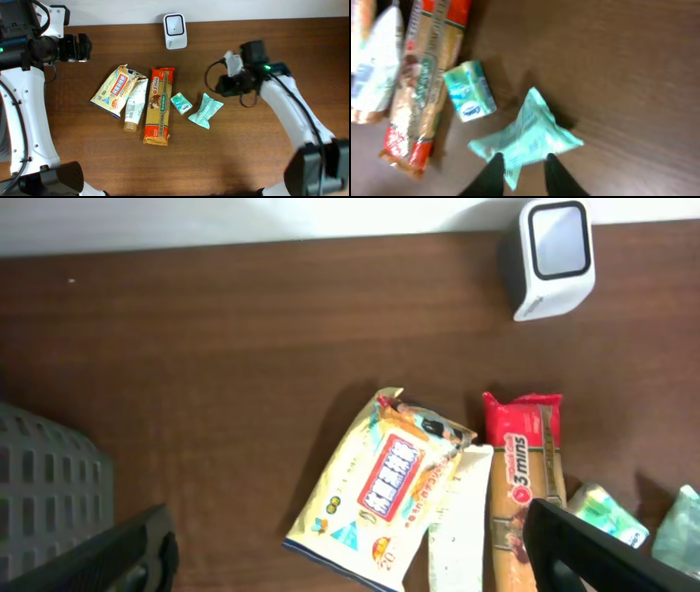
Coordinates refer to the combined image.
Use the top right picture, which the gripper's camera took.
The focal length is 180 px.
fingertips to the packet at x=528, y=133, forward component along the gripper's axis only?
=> 87 millimetres or so.
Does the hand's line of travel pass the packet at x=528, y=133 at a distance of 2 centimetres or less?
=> no
